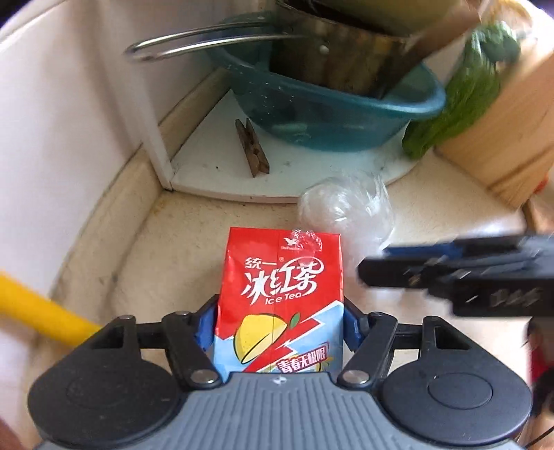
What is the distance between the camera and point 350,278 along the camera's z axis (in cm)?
17.6

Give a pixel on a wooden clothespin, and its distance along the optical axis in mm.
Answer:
(253, 147), 202 mm

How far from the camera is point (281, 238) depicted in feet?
0.429

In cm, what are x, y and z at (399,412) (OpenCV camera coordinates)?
(2.8, 4.0, 4.5)

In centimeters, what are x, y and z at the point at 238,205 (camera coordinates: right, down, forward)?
(-3.0, -2.6, 19.2)

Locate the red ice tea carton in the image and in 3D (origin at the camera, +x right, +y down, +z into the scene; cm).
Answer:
[282, 298], at (0.2, 2.7, 11.5)

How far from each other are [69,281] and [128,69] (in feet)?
0.449

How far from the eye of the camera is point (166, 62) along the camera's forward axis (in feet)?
0.480

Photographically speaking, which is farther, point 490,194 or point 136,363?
point 490,194

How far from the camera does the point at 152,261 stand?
16.7 centimetres

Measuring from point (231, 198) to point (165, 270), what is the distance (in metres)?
0.072

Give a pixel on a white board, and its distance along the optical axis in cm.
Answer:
(215, 166), 19.7 cm

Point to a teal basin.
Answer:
[332,114]

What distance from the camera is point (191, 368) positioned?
2.40 inches

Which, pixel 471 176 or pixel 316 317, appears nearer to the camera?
pixel 316 317

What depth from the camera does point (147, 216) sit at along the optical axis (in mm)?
180

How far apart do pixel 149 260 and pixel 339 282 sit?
5.13 inches

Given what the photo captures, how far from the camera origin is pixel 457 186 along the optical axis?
22.7cm

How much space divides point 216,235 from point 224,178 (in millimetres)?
46

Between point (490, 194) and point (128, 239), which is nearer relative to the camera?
point (128, 239)

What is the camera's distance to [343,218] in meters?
0.166
